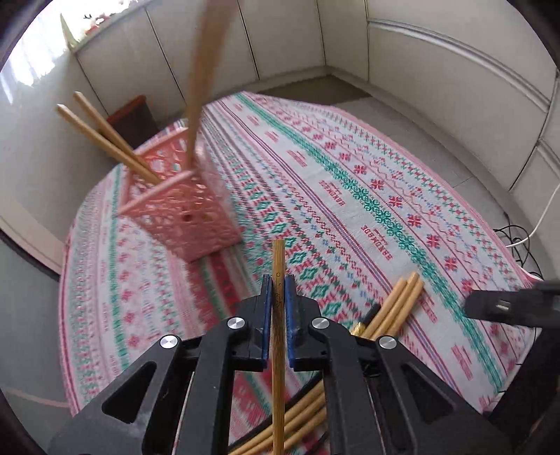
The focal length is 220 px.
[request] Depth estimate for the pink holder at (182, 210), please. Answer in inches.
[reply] Estimated at 5.8 inches.
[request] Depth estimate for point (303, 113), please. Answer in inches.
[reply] Estimated at 12.9 inches.
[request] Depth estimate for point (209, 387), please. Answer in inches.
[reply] Estimated at 1.8 inches.
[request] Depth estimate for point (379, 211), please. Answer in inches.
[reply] Estimated at 7.8 inches.
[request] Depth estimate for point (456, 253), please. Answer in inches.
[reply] Estimated at 6.1 inches.
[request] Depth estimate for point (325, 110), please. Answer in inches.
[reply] Estimated at 12.8 inches.
